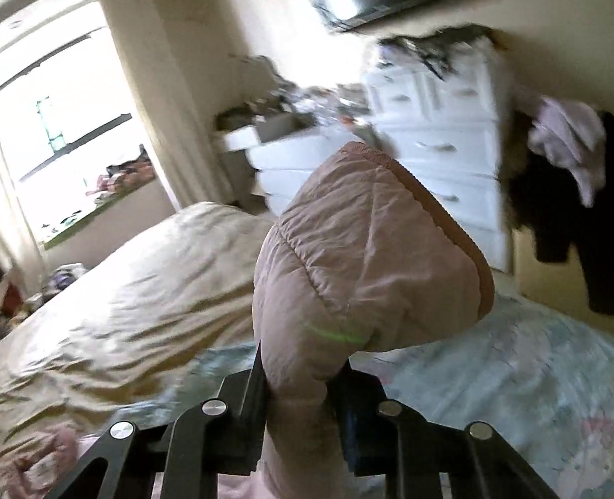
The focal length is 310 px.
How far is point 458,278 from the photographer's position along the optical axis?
0.280 feet

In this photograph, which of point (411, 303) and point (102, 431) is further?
point (102, 431)

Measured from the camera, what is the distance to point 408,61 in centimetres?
89.9

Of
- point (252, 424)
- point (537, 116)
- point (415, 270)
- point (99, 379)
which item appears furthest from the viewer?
point (537, 116)

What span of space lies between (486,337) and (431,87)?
89.6 centimetres

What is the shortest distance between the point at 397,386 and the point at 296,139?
1.484m

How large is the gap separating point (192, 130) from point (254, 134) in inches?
34.40

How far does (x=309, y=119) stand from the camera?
6.149 feet

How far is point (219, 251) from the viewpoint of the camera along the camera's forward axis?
810 millimetres

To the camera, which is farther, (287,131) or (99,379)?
(287,131)

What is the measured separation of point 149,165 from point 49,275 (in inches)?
50.86

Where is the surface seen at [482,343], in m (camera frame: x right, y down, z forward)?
(0.203, 0.104, 0.298)

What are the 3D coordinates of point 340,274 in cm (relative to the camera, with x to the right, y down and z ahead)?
(1.0, 0.8, 9.3)

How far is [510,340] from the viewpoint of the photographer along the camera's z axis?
0.930ft

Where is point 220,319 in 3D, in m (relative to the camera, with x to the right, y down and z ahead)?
(-0.158, 0.126, 0.529)

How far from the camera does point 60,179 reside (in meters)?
2.342

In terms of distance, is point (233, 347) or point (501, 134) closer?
point (233, 347)

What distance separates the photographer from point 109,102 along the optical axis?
2.496 m

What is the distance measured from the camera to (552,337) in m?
0.257

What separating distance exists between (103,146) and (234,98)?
148.4 cm

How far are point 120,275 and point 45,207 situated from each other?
7.757 feet

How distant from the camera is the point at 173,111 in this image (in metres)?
2.247

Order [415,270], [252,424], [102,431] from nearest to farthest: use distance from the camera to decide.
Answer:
[252,424], [415,270], [102,431]
